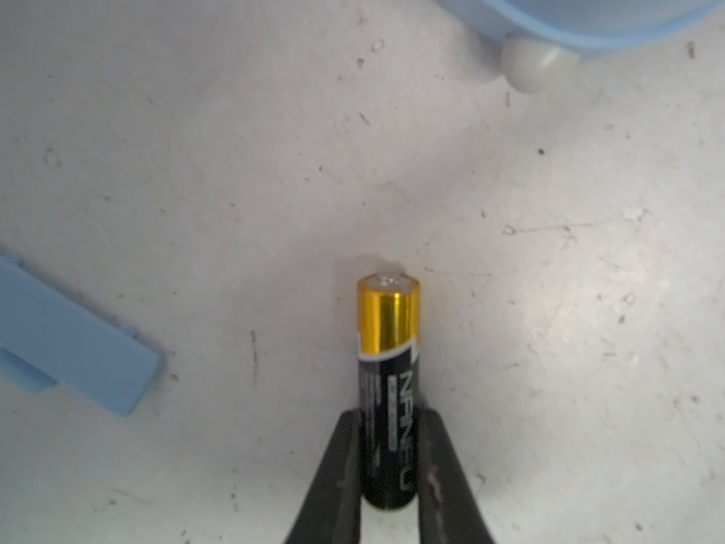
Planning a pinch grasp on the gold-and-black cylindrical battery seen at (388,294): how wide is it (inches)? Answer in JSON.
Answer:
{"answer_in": 0.5}
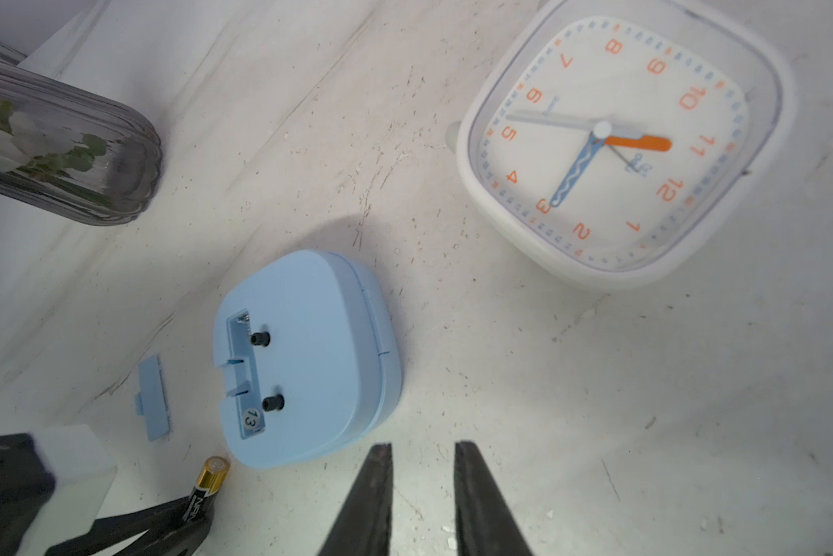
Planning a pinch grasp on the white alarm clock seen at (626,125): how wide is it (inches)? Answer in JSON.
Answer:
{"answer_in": 3.5}
